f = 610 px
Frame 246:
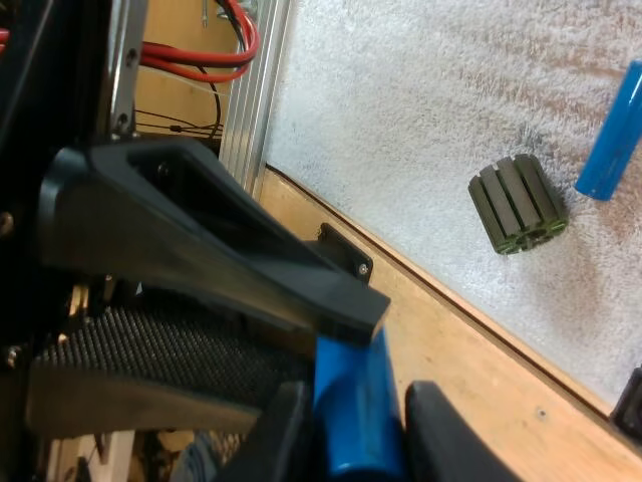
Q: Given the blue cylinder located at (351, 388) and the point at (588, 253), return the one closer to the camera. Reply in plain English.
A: Of the blue cylinder located at (351, 388) and the point at (588, 253), the shallower in depth is the blue cylinder located at (351, 388).
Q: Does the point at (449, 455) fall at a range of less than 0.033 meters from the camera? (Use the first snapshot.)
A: nope
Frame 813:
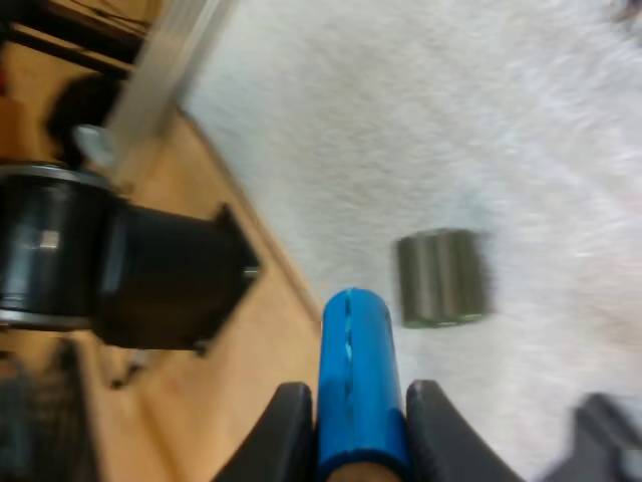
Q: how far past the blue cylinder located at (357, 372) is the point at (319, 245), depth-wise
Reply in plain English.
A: Relative to the camera, the point at (319, 245) is deeper than the blue cylinder located at (357, 372) by 0.272 meters.
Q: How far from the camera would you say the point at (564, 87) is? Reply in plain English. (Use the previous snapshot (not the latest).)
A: In camera coordinates, the point at (564, 87) has a depth of 0.329 meters.
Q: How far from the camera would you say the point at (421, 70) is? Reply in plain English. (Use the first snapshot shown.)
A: The camera sees the point at (421, 70) at a depth of 0.425 meters.
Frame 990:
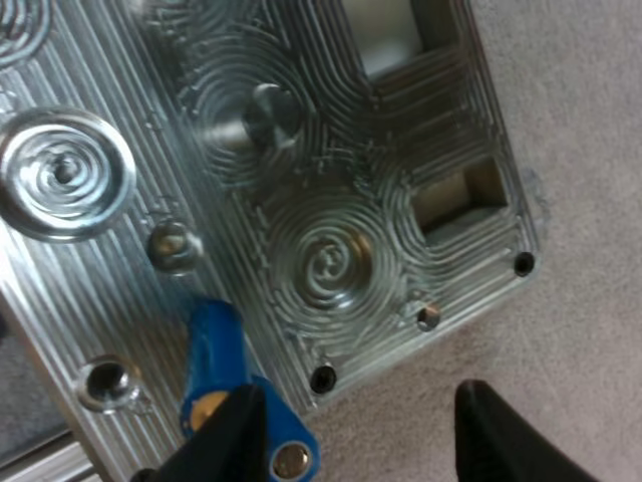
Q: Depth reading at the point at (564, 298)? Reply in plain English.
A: The point at (564, 298) lies at roughly 0.336 meters from the camera.
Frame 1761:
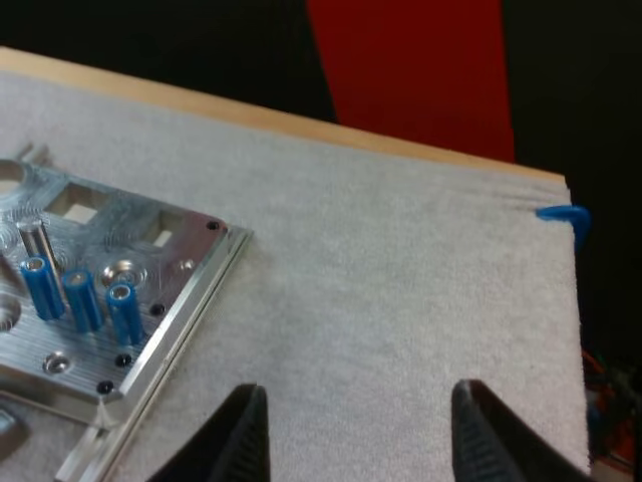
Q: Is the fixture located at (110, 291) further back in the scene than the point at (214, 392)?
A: nope
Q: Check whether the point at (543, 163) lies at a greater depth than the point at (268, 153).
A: yep
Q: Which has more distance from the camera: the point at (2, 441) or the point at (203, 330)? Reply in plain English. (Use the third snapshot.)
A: Seen from the camera, of the point at (203, 330) and the point at (2, 441) the further one is the point at (2, 441).
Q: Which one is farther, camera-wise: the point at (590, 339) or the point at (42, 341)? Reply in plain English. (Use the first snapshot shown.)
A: Between the point at (590, 339) and the point at (42, 341), the more distant from the lens is the point at (590, 339).
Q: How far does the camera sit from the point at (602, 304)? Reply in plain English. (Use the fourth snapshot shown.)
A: The camera is separated from the point at (602, 304) by 1.225 meters.
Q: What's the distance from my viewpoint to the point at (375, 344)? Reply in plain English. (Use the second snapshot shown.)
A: The distance between the camera and the point at (375, 344) comes out to 0.123 meters.
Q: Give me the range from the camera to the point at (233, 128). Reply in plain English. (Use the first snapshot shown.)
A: The point at (233, 128) sits 0.650 meters from the camera.
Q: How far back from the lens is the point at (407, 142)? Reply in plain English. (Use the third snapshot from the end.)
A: From where the picture was taken, the point at (407, 142) is about 0.345 meters away.
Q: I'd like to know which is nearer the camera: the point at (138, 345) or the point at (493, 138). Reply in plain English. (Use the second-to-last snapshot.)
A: Of the two, the point at (138, 345) and the point at (493, 138), the one nearest the camera is the point at (138, 345).
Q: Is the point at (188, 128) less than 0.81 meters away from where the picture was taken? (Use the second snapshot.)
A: yep
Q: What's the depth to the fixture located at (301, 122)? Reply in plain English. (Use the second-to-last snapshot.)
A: The depth of the fixture located at (301, 122) is 0.206 meters.
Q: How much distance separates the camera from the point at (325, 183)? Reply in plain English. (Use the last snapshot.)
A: The point at (325, 183) is at a depth of 0.653 meters.
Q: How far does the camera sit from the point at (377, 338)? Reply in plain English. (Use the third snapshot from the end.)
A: The point at (377, 338) lies at roughly 0.125 meters from the camera.
